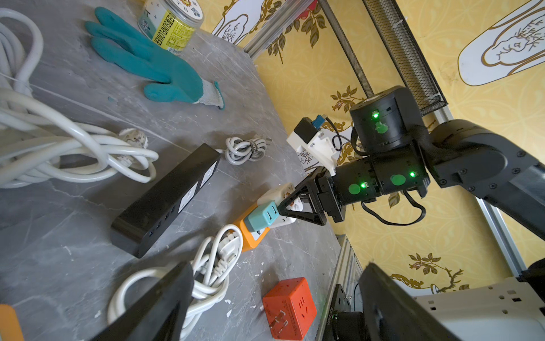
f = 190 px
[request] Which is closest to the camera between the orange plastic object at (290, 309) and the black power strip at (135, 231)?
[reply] black power strip
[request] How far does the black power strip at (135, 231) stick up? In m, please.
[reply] 0.055
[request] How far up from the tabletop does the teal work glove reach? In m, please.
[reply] 0.027
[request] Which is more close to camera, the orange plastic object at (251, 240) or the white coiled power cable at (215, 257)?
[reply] white coiled power cable
